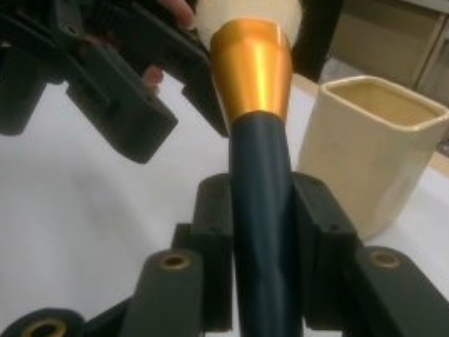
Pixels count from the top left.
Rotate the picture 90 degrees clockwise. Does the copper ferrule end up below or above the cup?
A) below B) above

B

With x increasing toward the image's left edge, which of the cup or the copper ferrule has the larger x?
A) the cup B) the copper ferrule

B

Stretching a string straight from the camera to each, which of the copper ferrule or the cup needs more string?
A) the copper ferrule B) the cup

B

